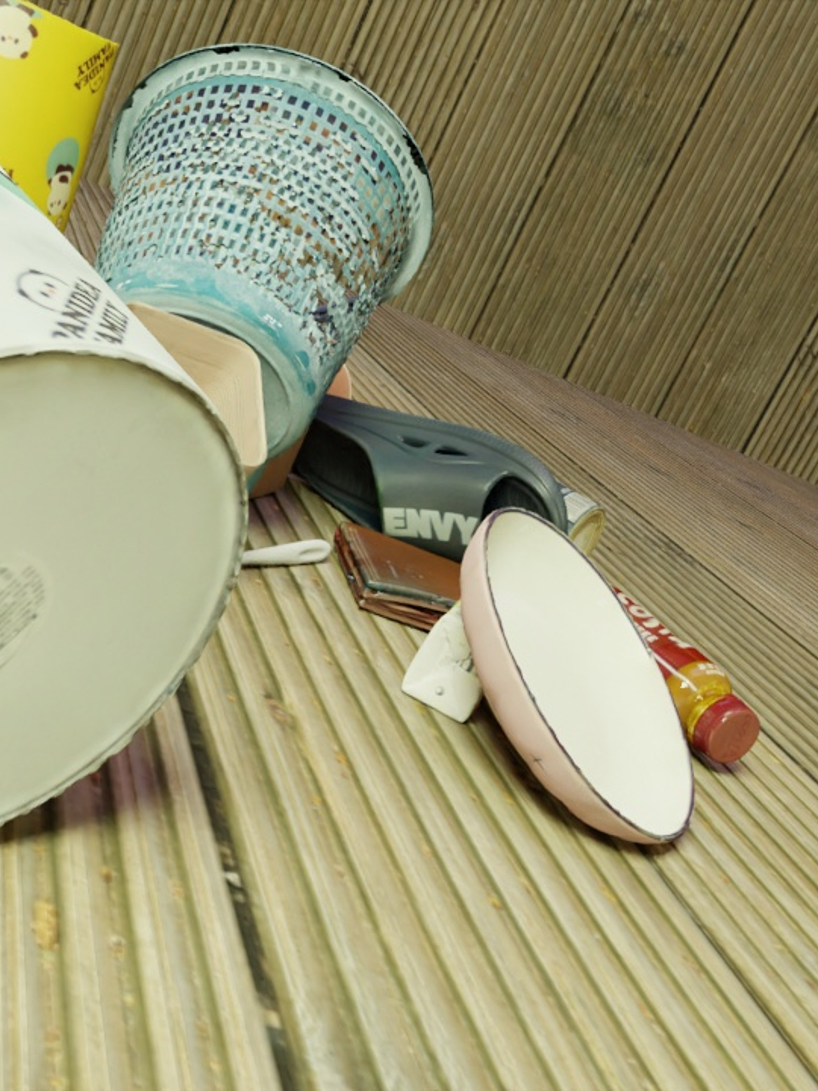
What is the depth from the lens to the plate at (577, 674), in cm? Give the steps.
Opposite edges: (482, 520), (670, 841)
Physical span parallel to the image plane ≈ 19.8 cm
Apparent span = √((670 − 482)² + (841 − 520)²) = 372 px
Focal length ≈ 1390 px
Distance = focal length × physical span ÷ apparent span = 1390 × 19.8 ÷ 372 = 74.0 cm
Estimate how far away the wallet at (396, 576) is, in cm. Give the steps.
Opposite edges: (333, 543), (460, 592)
Physical span parallel to the image plane ≈ 9.2 cm
Apparent span = √((460 − 333)² + (592 − 543)²) = 136 px
Distance = focal length × physical span ÷ apparent span = 1390 × 9.2 ÷ 136 = 94.0 cm
